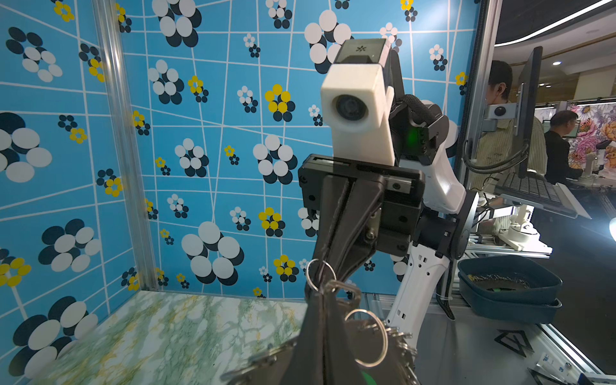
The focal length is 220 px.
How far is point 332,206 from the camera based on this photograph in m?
0.153

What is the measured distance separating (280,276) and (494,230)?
108.8cm

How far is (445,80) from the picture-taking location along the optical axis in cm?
59.6

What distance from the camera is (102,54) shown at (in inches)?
22.97

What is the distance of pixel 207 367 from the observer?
50.1 centimetres

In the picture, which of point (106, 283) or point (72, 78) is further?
point (106, 283)

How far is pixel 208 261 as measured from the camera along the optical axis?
75.6 cm

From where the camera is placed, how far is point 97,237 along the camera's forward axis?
605 millimetres

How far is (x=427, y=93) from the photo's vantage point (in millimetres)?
606

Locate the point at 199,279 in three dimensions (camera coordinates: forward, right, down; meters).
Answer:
(0.771, -0.440, 0.341)

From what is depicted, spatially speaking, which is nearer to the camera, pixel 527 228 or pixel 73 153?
pixel 73 153

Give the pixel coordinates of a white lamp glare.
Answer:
(613, 229)

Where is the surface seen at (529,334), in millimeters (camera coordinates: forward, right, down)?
(608, 587, 415)

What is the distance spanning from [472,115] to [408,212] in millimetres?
562

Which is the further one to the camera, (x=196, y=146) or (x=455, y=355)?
(x=196, y=146)

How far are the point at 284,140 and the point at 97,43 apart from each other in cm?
54.5

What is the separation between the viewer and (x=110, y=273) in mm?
645

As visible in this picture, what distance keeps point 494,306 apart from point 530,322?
0.410 feet
